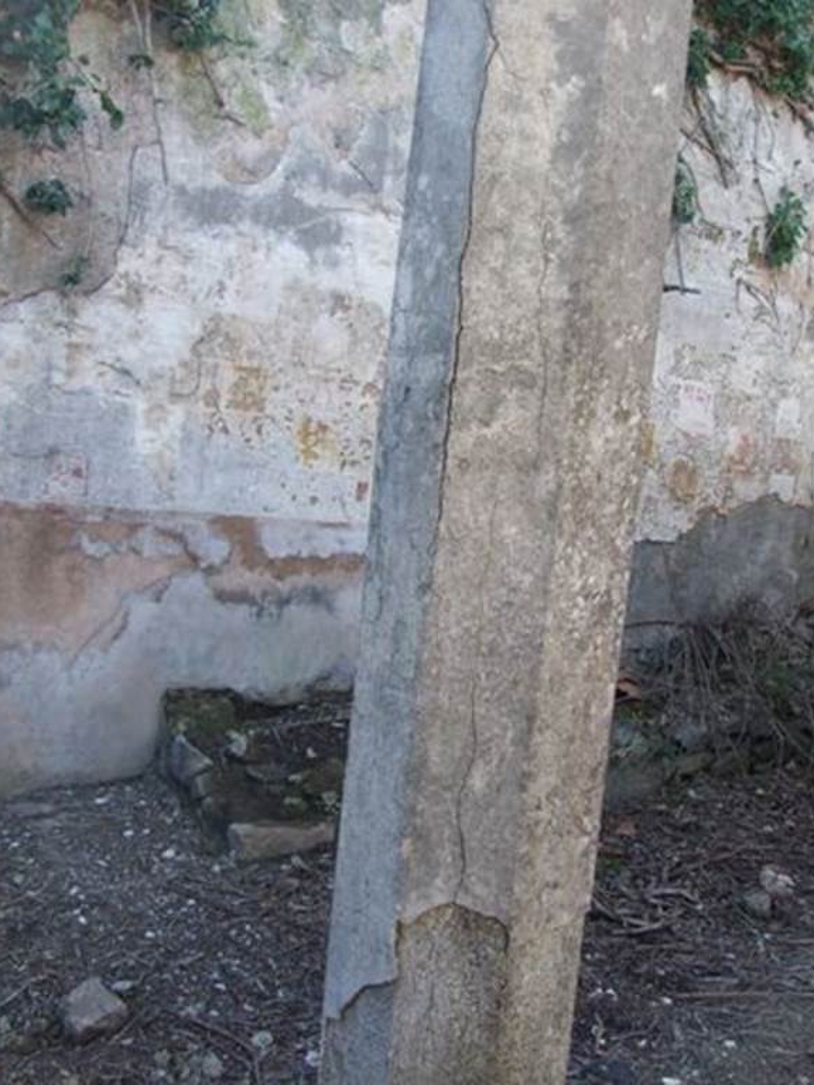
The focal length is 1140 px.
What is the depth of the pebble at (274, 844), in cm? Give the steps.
Edges: (227, 841), (334, 839)
True span ≈ 31.1 cm
Span in the image = sqrt((334 - 227)^2 + (841 - 839)^2) = 107 px
Depth = focal length * true span / span in the image = 1140 * 31.1 / 107 = 331.3 cm
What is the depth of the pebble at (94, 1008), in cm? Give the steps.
Edges: (66, 1035), (114, 991)
True span ≈ 14.4 cm
Span in the image = sqrt((114 - 66)^2 + (1035 - 991)^2) = 65 px
Depth = focal length * true span / span in the image = 1140 * 14.4 / 65 = 252.6 cm
